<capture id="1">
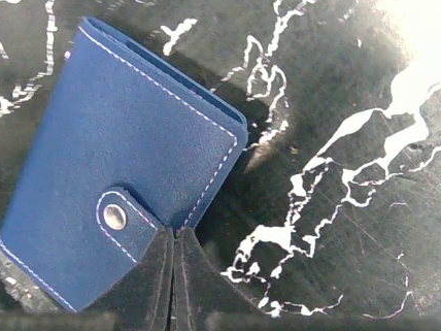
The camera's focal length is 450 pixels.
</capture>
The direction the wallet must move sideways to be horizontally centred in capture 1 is right.
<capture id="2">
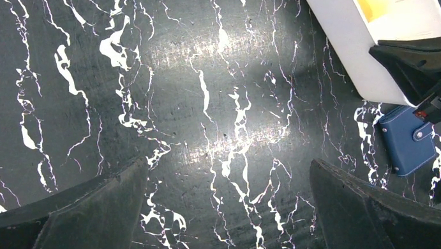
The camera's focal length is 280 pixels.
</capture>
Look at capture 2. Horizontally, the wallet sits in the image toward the right.
